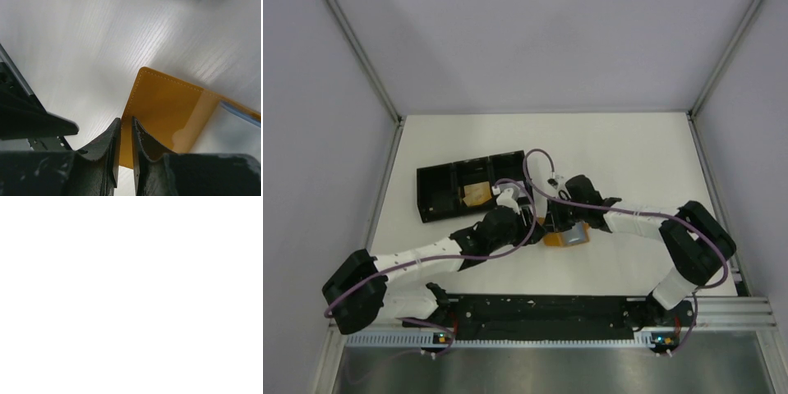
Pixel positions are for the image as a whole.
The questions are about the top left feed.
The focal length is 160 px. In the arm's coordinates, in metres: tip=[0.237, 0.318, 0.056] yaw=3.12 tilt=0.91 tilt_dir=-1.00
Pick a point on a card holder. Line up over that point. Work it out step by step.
Card holder: at (163, 106)
Going straight down, the gripper lands at: (127, 120)
Error right in the image ≈ 0.030 m
Error up in the image ≈ 0.016 m
Image right, in the arm's axes = (cos(yaw), sin(yaw)) = (cos(3.12), sin(3.12)) = (-1.000, 0.022)
Image up, in the arm's axes = (-sin(yaw), cos(yaw)) = (-0.022, -1.000)
Move = error right * image right + error up * image up = 0.030 * (-1.000, 0.022) + 0.016 * (-0.022, -1.000) = (-0.030, -0.015) m
Goal = tip + move = (0.237, 0.318) + (-0.030, -0.015) = (0.207, 0.303) m
Distance to move = sqrt((-0.030)^2 + (-0.015)^2) = 0.034 m
Lined up before moving (within 0.02 m)? 0.034 >= 0.02, so no
